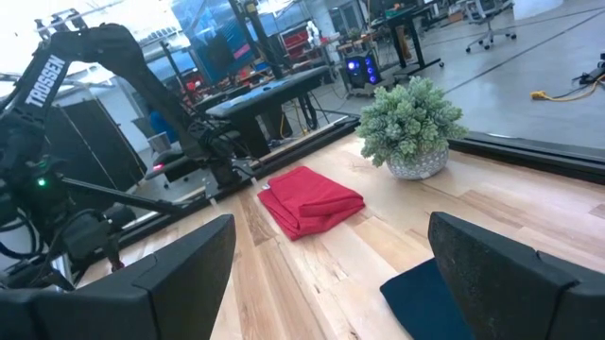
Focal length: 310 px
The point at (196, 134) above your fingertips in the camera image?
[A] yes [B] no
A
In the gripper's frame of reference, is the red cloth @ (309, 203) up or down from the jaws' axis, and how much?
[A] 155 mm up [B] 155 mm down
B
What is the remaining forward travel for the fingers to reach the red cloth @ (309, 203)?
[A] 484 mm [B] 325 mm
B
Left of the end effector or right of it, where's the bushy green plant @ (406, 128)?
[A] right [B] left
A
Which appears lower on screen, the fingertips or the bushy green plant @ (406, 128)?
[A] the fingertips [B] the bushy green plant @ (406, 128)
A
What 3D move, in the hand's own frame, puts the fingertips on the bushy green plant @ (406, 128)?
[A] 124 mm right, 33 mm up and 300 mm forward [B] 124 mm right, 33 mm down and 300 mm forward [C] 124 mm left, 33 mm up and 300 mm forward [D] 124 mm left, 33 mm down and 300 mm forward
B
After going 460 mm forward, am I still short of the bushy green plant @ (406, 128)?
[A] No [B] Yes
A
